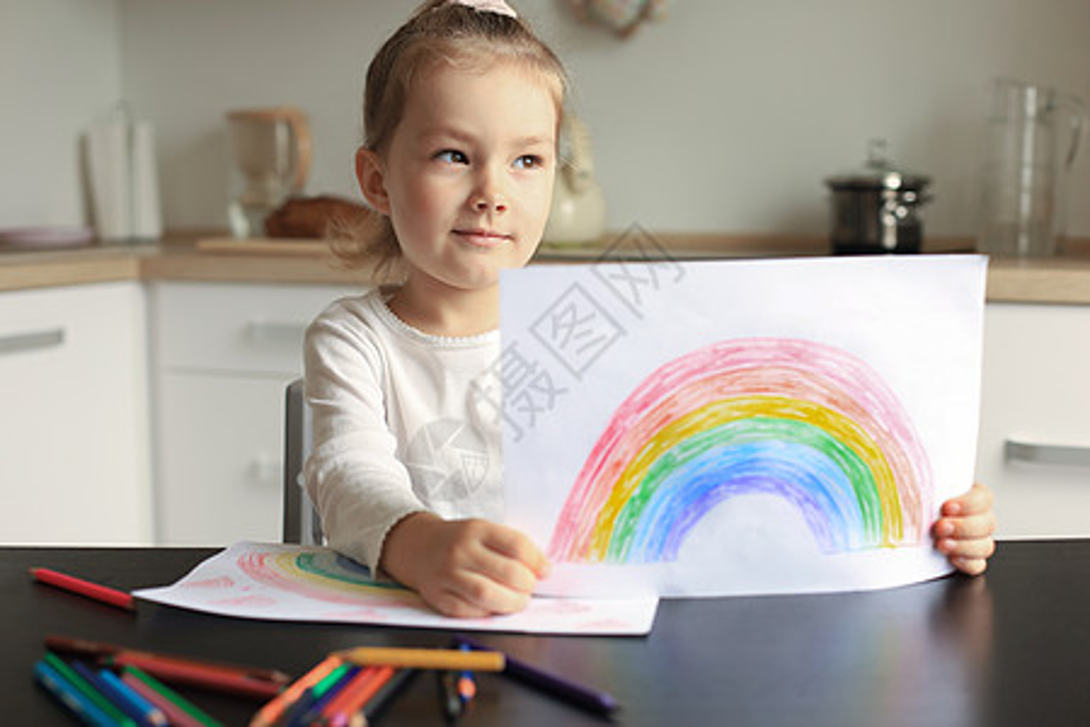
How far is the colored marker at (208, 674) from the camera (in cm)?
63.2
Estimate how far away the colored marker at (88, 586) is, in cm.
78.9
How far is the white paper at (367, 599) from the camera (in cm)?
77.0
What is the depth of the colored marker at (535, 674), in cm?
63.0
